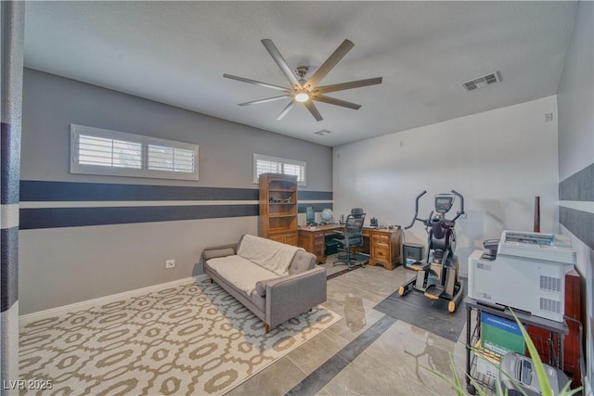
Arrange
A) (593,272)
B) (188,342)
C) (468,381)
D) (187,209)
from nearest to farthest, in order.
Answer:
(593,272) → (468,381) → (188,342) → (187,209)

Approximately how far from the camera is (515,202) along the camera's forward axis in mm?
3592

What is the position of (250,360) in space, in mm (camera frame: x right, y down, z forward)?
(-438, 1518, 2035)

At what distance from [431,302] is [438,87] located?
10.0ft

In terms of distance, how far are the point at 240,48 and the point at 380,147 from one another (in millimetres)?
4092

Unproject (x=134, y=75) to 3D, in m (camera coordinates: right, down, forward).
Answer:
(-2.11, -1.59, 2.82)

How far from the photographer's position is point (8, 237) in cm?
53

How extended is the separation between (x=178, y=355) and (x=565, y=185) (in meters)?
4.67

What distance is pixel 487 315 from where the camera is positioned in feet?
5.81

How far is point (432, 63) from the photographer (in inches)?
100

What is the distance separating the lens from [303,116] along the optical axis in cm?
412

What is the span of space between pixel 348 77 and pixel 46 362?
4.35 metres

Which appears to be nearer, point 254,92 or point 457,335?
point 457,335

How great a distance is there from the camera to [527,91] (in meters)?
3.14

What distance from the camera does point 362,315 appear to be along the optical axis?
9.10 feet

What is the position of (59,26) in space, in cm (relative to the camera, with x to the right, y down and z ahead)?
(-222, -161, 204)

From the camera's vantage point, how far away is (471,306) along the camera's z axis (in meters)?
1.72

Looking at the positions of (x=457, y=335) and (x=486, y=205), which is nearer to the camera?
(x=457, y=335)

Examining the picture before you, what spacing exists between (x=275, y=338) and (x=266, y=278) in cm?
68

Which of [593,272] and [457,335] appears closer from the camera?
[593,272]

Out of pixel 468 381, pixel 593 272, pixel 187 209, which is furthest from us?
pixel 187 209

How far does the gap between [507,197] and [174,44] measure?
5.26m

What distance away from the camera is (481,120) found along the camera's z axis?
3896mm
